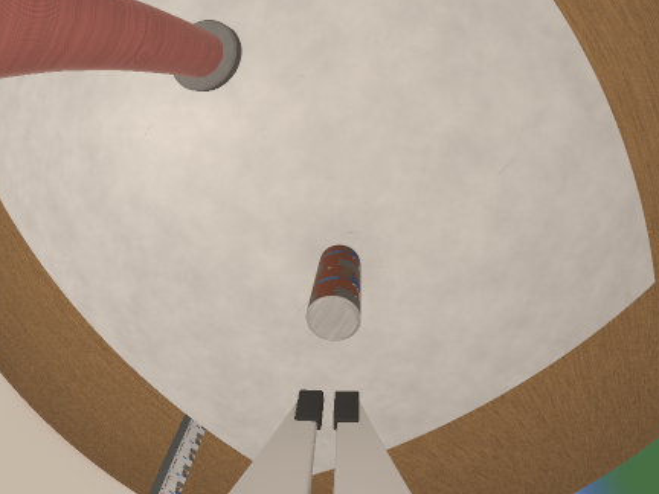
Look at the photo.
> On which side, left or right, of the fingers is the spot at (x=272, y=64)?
left
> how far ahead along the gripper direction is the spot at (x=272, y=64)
around 29.8 cm
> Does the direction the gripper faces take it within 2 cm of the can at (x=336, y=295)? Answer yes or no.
no
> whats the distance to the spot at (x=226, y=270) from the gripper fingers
around 35.8 cm
